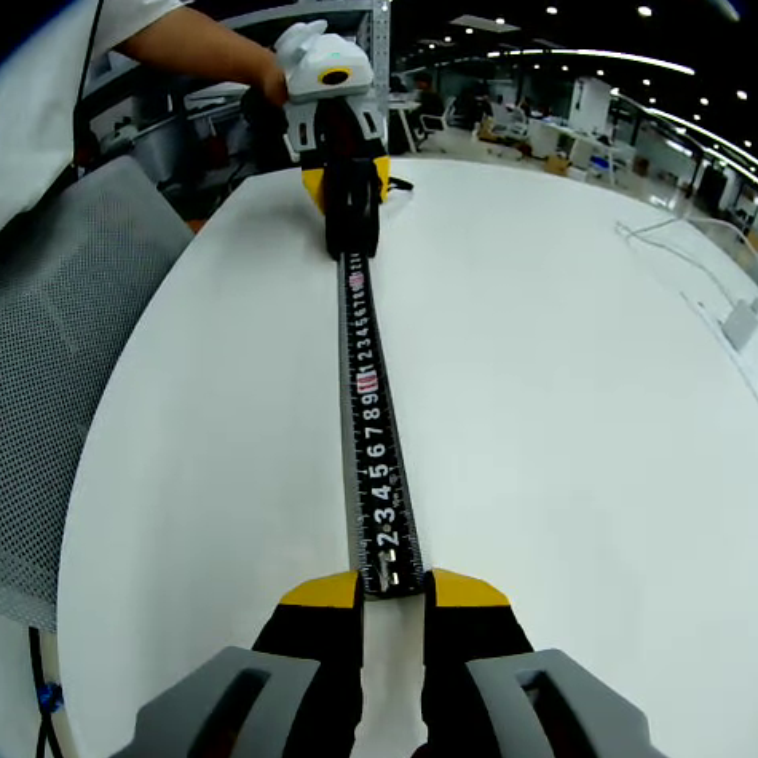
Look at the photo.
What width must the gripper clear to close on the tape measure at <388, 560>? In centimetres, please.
2.5cm wide.
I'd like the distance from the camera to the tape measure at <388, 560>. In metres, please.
Its depth is about 0.118m.
